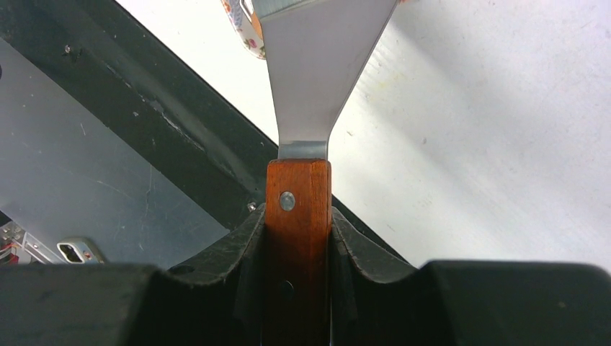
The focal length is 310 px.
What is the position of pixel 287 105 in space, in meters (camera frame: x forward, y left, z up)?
(0.116, 0.006, 0.025)

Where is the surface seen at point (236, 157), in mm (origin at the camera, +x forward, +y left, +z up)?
(306, 65, 15)

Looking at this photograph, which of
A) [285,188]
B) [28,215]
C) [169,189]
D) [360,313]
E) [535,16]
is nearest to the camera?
[360,313]

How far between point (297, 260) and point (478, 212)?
0.658 ft

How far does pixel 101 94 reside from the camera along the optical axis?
32.7 centimetres

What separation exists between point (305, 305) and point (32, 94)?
438 millimetres

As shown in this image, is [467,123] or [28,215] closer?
[467,123]

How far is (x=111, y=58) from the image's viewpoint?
301 mm

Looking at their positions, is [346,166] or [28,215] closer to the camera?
[346,166]

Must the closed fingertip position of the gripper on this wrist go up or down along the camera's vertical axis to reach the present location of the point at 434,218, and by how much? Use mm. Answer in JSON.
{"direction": "down", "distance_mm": 21}

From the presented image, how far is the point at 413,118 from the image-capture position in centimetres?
23.1

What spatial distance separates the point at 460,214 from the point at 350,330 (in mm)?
214

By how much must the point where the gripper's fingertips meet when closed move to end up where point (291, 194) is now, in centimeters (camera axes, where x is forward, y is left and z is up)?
(-4.2, 0.1, 1.1)

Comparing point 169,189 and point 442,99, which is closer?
point 442,99

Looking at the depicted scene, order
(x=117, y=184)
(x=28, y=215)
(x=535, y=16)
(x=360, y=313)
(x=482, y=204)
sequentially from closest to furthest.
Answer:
(x=360, y=313) → (x=535, y=16) → (x=482, y=204) → (x=117, y=184) → (x=28, y=215)

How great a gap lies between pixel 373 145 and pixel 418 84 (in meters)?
0.058

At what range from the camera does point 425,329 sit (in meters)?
0.039

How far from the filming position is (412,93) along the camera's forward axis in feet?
0.730

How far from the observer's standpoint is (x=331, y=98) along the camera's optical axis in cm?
11.2

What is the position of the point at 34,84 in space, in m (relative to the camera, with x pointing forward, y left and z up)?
(0.359, 0.312, 0.102)

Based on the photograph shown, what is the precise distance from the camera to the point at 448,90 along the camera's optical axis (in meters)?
0.213

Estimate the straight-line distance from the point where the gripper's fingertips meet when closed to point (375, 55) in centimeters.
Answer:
13.4

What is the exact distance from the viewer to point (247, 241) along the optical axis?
0.097 metres

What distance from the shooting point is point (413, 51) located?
0.209 meters

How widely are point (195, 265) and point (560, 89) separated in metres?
0.230

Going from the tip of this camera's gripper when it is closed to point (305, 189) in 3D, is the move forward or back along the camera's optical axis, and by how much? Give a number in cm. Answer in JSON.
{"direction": "back", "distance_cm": 4.4}

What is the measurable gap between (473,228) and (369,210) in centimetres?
8.6
